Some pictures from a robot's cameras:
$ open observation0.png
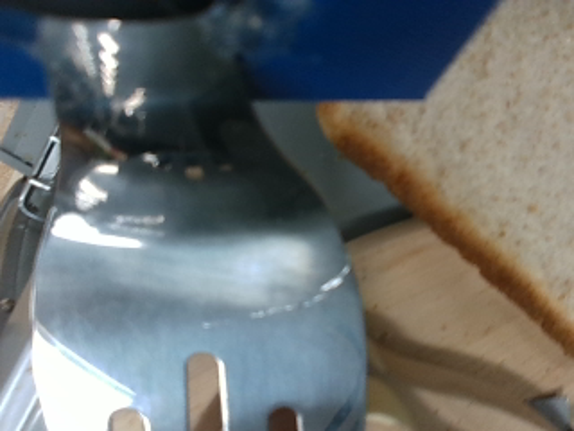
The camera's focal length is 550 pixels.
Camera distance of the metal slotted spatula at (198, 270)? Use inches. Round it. 3 in
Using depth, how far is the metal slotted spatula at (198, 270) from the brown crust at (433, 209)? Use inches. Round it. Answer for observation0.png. 3 in
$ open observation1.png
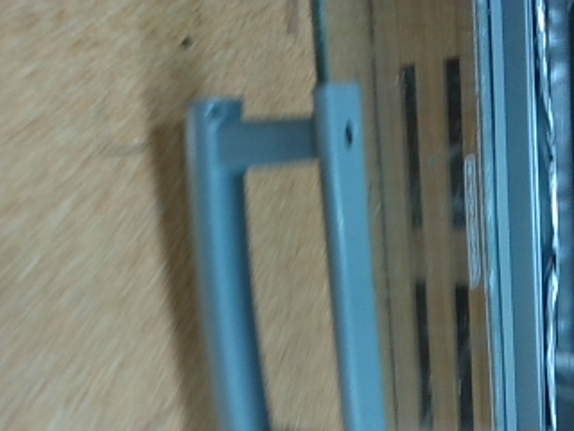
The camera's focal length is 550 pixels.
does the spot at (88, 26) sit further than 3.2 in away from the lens yes
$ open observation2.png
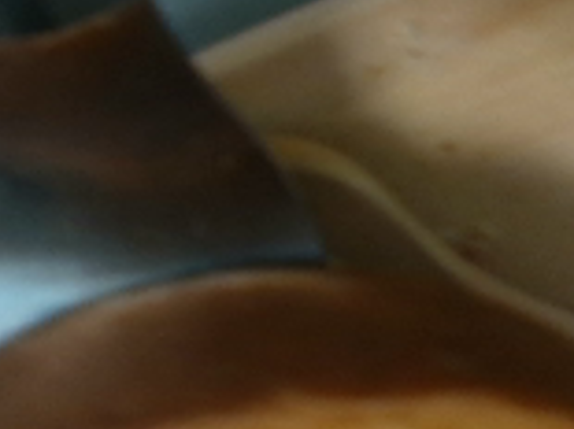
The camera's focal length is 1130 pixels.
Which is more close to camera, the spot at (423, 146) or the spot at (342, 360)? the spot at (342, 360)
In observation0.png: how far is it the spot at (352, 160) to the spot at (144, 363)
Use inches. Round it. 3 in
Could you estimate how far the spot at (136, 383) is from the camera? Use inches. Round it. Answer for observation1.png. 7 in
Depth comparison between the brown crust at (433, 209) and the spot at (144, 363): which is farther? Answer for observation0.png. the brown crust at (433, 209)
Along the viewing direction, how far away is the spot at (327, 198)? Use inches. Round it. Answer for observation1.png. 6 in
